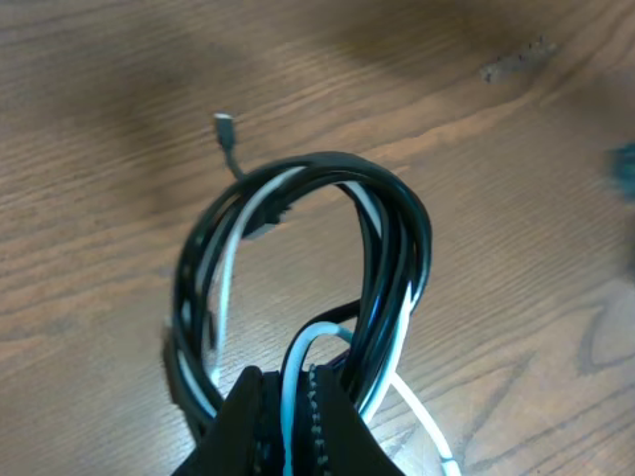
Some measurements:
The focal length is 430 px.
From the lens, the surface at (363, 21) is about 13.7 inches away.
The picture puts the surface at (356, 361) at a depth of 4.1 inches.
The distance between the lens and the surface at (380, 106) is 13.6 inches.
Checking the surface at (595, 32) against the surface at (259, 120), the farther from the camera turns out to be the surface at (595, 32).
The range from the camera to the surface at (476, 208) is 14.2 inches.
